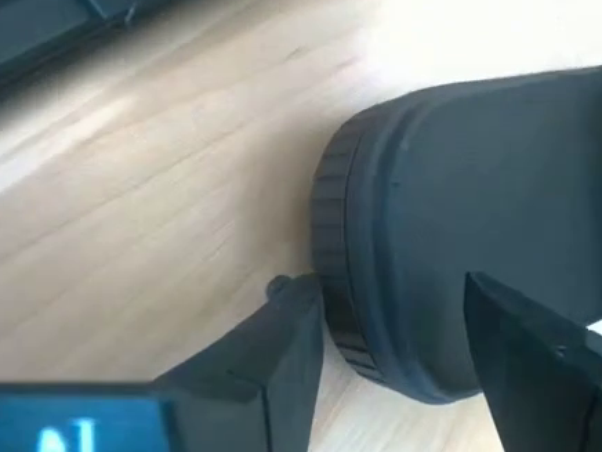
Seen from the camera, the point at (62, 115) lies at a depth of 8.4cm.
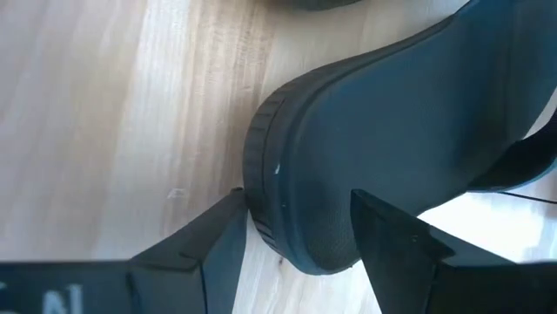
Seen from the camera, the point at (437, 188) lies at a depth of 15.6cm.
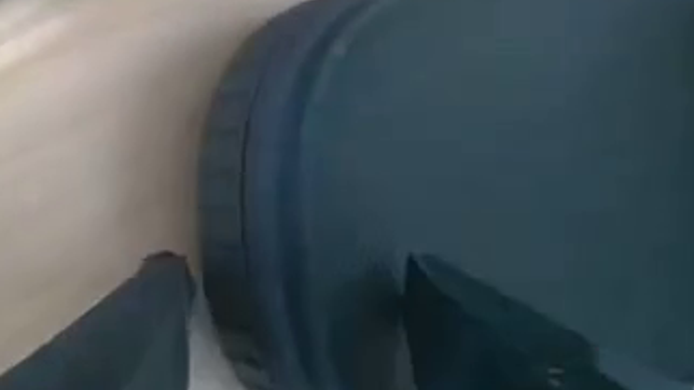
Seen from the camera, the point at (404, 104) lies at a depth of 11.2cm.
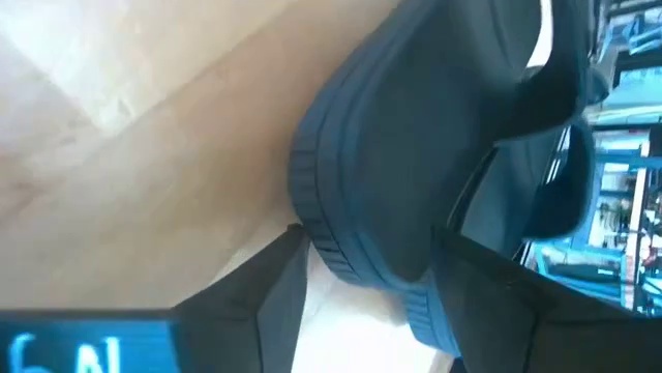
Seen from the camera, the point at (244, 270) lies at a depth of 6.9cm.
